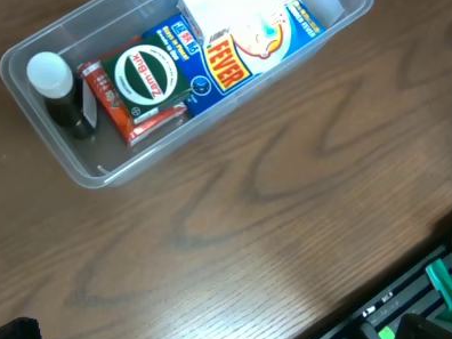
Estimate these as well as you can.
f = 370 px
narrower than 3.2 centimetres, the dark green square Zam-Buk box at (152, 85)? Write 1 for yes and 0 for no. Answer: 0
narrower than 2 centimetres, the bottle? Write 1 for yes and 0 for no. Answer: 0
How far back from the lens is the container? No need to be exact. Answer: 39 centimetres.
